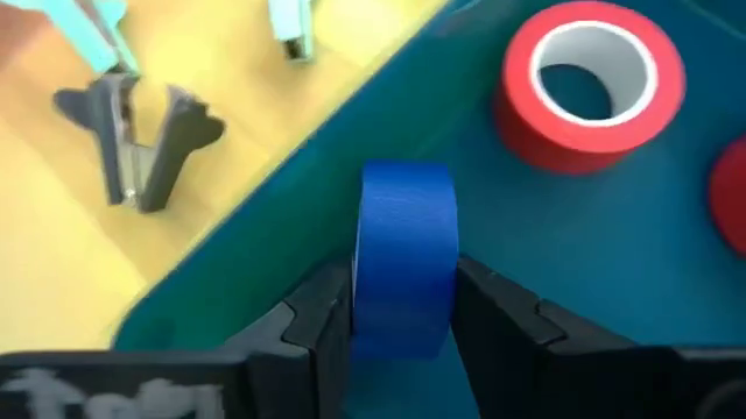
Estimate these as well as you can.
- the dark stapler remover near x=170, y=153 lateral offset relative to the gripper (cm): left 9.0
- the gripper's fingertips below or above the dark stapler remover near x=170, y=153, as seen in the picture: below
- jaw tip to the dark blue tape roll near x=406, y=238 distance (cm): 1.7
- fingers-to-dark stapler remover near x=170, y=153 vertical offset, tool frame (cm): up 2.4
